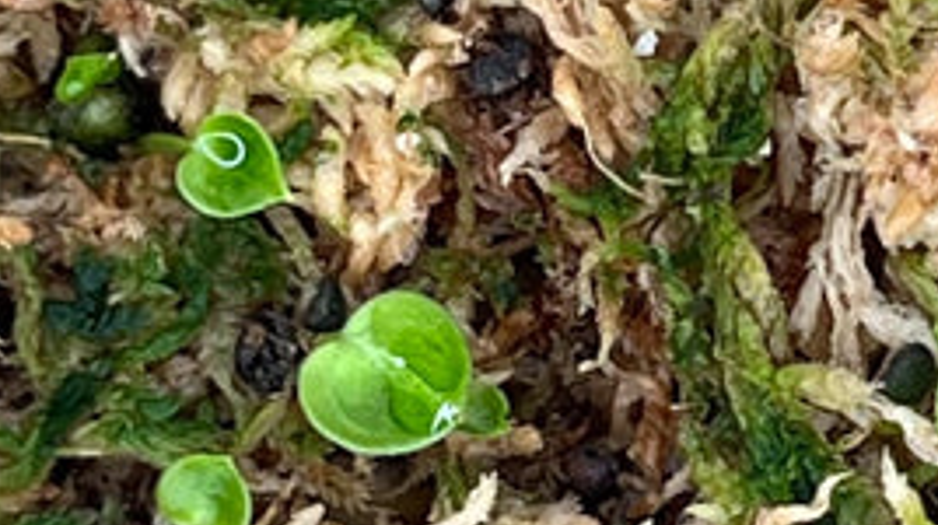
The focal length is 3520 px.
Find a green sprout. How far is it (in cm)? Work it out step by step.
Location: (397, 379)
Edges: (299, 379), (498, 390)
Size in pixels = sqrt((498 - 299)^2 + (390 - 379)^2) = 199 px
Actual size: about 1.1 cm
Distance = focal length * actual size / size in pixels = 3520 * 1.1 / 199 = 19.5 cm
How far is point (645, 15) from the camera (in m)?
0.193
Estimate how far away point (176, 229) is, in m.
0.197
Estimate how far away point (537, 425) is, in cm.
19.7
